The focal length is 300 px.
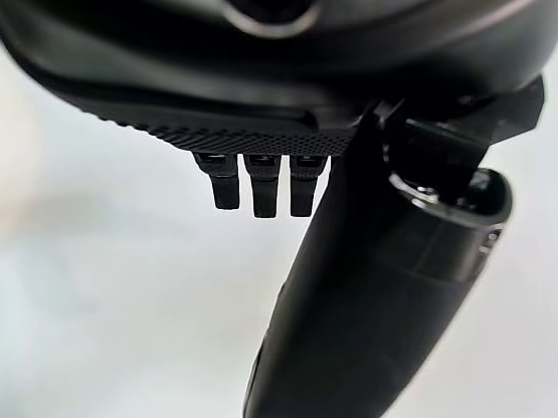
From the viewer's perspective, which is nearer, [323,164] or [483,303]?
[323,164]

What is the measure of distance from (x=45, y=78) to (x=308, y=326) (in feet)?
0.231

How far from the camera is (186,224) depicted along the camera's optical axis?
376 mm

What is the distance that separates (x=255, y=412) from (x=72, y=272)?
393 millimetres

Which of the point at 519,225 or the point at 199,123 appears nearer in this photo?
the point at 199,123

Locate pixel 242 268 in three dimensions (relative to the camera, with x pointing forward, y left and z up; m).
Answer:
(0.344, 0.040, -0.067)

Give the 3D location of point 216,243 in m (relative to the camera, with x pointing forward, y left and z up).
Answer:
(0.360, 0.073, -0.041)

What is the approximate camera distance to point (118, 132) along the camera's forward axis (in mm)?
445

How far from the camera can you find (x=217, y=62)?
5.3 cm

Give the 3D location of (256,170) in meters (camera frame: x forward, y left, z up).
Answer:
(0.138, 0.010, 0.017)

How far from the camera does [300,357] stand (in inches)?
2.71

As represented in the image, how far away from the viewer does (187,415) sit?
0.307m

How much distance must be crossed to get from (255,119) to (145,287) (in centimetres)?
34.7

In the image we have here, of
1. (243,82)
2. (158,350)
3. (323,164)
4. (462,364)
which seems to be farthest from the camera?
(158,350)

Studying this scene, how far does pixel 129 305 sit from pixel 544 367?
1.376 ft

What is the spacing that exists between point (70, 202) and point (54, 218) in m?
0.029

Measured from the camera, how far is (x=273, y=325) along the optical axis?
0.253 feet

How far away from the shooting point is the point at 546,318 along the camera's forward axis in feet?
0.877

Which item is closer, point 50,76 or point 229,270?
point 50,76

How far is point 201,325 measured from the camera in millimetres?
333

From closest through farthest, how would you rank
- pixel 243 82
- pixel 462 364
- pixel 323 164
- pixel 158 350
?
pixel 243 82
pixel 323 164
pixel 462 364
pixel 158 350

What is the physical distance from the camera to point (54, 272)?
1.277 feet

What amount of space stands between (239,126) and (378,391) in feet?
0.223
